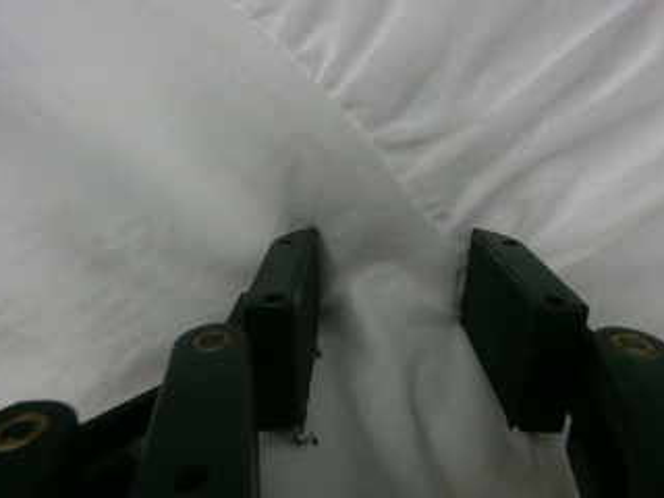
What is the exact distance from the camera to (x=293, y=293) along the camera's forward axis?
8.3cm

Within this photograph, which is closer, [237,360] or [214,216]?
[237,360]

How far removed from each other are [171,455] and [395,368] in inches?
2.99

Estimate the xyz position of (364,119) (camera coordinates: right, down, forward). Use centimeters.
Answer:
(1.1, -4.2, 14.4)

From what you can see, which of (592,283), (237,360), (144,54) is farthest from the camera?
(144,54)

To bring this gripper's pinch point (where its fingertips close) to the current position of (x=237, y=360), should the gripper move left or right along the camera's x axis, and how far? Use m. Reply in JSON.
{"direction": "left", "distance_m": 0.027}

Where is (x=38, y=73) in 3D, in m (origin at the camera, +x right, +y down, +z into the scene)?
(-0.105, -0.063, 0.164)

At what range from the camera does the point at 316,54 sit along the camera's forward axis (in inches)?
6.04

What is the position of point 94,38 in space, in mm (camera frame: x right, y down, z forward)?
(-88, -78, 169)

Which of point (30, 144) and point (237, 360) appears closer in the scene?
point (237, 360)

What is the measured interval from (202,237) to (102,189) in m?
0.04

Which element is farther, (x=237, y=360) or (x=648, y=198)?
(x=648, y=198)

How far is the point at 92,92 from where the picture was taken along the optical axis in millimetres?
160

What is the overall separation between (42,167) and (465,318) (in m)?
0.14

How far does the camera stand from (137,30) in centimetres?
16.9

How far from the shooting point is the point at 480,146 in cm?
13.4

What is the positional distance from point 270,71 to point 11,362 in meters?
0.12

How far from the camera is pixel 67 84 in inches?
6.41

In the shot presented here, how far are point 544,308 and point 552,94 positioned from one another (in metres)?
0.09

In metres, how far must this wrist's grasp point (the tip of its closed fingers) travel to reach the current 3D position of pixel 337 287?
0.03

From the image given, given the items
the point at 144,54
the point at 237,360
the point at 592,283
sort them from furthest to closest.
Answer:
the point at 144,54 > the point at 592,283 > the point at 237,360

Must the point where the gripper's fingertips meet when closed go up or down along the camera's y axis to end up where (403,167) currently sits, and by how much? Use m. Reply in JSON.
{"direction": "up", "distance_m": 0.032}

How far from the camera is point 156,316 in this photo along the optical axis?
0.443 ft

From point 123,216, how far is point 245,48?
0.238 ft

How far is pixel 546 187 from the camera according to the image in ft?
0.42

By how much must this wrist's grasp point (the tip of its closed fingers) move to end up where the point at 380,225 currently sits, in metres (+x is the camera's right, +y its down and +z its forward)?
(0.002, -0.014, 0.023)

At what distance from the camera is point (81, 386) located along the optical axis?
0.409 feet
